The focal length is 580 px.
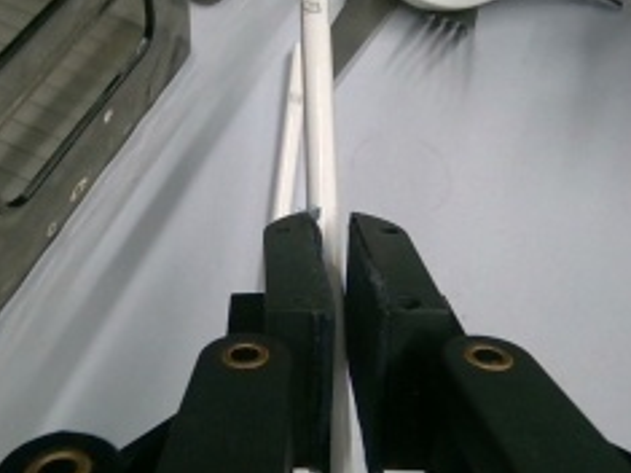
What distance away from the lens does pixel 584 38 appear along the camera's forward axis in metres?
0.279

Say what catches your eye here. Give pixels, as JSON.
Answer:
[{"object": "slim white chopstick", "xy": [320, 106]}]

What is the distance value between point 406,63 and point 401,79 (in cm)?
1.0

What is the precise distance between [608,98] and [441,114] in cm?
7.9

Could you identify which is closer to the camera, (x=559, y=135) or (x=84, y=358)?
(x=84, y=358)

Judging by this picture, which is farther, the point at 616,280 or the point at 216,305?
the point at 616,280

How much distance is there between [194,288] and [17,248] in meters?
0.056

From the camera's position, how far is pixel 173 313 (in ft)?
0.610

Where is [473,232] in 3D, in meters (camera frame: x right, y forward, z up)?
(0.058, 0.217, 0.002)

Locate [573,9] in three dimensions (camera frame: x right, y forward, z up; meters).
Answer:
(0.125, 0.289, 0.111)

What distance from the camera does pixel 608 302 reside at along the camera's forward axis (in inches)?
8.30

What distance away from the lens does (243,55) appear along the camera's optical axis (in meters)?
0.245

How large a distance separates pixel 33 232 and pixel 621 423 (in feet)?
0.635

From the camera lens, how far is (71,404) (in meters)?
0.168

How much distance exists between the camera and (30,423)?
16.4 centimetres

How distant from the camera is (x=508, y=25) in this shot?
276mm

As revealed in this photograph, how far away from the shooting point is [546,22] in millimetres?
281

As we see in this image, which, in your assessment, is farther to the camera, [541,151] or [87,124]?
[541,151]
